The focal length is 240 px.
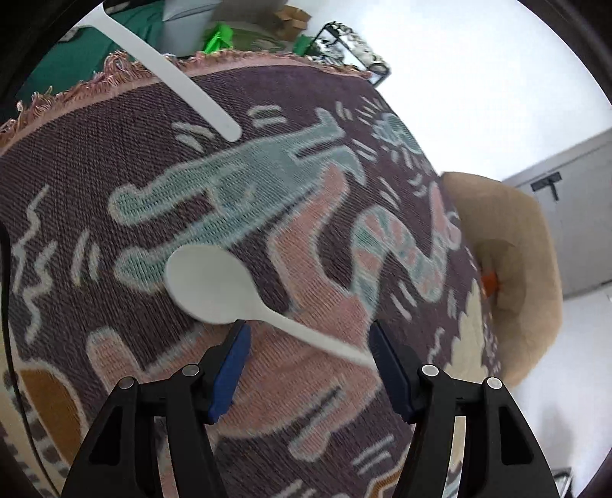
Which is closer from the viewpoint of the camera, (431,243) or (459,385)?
(459,385)

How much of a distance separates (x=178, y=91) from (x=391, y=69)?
68.34 inches

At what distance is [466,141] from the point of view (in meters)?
1.07

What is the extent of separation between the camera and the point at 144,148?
0.380 ft

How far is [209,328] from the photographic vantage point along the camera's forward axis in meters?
0.12

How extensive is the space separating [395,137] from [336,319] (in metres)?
0.26

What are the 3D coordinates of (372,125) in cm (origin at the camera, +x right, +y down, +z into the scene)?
(7.9, -17.4, 25.4)

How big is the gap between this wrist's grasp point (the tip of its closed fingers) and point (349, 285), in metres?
0.05

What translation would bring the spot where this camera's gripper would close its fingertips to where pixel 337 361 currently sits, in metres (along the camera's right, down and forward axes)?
(0.018, 0.030, 0.021)

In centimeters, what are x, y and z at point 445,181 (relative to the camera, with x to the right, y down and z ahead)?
(33.0, -20.1, 48.4)

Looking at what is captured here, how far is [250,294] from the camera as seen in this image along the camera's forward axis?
0.430 feet

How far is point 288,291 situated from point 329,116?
19.0cm

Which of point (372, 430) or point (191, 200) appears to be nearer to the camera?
point (191, 200)

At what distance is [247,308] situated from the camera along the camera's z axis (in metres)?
0.13

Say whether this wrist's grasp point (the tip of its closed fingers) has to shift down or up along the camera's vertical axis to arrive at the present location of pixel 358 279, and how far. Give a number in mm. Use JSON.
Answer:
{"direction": "up", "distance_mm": 25}

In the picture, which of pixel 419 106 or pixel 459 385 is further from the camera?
pixel 419 106

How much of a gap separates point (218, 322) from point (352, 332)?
0.303 ft

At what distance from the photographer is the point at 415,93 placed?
115.5 centimetres

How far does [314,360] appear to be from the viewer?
14.2 centimetres

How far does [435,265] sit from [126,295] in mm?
278

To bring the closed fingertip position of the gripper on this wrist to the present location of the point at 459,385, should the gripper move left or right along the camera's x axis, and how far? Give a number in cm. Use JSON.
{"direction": "right", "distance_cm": 5.2}

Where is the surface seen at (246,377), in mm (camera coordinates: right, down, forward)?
(-36, 64, 119)

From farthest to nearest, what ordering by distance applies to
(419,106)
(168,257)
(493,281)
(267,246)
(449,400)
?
(419,106), (493,281), (267,246), (168,257), (449,400)

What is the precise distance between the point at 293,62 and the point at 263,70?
5.4 cm

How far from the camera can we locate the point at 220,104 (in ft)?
0.50

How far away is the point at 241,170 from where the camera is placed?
0.15 m

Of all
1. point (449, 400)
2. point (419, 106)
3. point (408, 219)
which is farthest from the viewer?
point (419, 106)
